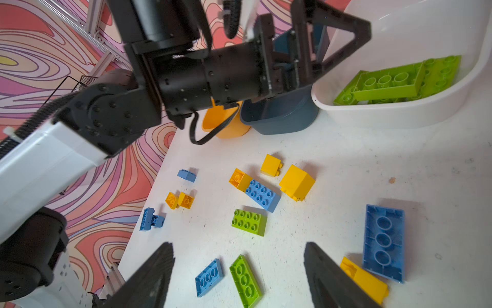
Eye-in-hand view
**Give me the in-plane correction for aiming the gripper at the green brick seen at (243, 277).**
Needs 1.5 cm to the right and 20.7 cm down to point at the green brick seen at (243, 277).

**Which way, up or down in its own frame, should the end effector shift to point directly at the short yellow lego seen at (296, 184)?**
In gripper coordinates, pointing straight at the short yellow lego seen at (296, 184) requires the gripper to move down.

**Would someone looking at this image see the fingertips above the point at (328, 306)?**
Yes.

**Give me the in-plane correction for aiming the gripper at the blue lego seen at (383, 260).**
Needs 15.0 cm to the right and 8.0 cm down to point at the blue lego seen at (383, 260).

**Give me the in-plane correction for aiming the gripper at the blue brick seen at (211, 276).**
Needs 4.4 cm to the left and 24.8 cm down to point at the blue brick seen at (211, 276).

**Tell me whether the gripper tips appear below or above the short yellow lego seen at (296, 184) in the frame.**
In the frame, the gripper tips are below the short yellow lego seen at (296, 184).

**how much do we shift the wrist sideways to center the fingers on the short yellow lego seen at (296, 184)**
9.3 cm to the right, roughly.

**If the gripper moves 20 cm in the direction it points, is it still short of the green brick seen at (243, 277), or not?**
no

